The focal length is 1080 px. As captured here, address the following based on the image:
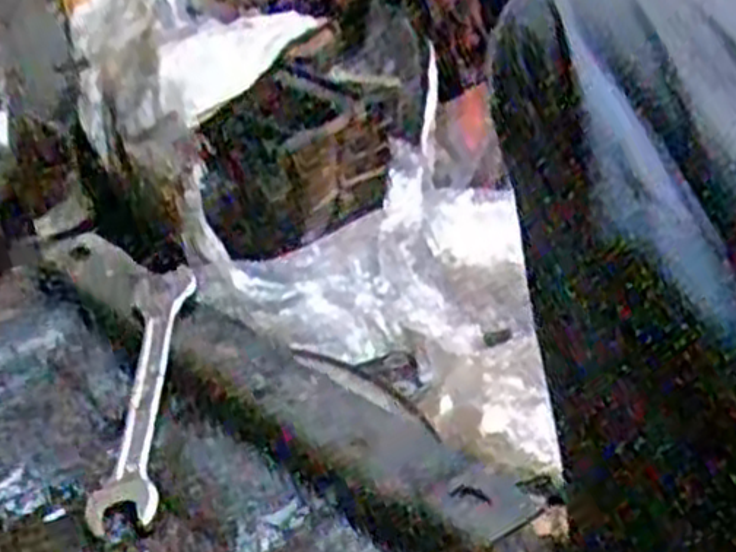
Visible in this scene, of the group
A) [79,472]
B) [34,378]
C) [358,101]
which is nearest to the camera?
[79,472]

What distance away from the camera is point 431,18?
136.5cm

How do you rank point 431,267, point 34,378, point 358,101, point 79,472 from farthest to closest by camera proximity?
1. point 358,101
2. point 431,267
3. point 34,378
4. point 79,472

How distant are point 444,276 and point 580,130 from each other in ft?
1.636

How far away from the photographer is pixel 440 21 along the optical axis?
1369 mm

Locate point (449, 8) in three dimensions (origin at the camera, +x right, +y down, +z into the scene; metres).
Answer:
(0.104, -0.344, 1.405)

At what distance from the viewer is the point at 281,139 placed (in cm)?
124.9

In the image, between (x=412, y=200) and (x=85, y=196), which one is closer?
(x=412, y=200)

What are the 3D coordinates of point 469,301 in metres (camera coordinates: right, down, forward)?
(0.102, 0.026, 1.083)

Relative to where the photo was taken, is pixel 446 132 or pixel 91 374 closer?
pixel 91 374

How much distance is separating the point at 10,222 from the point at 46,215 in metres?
0.044

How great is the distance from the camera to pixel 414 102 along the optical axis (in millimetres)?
1364

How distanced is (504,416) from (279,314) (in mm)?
321

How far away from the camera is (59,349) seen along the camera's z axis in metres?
0.377

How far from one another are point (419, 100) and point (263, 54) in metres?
0.218

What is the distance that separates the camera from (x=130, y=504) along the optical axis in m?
0.307

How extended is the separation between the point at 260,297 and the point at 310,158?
215 millimetres

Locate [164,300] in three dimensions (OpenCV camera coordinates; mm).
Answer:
(-69, 8, 368)

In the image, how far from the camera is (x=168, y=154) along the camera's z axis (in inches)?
45.39

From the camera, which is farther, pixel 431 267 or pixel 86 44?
pixel 86 44

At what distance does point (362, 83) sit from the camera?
132.8 cm

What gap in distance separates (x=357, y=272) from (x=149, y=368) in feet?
2.722

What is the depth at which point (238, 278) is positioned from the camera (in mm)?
1155
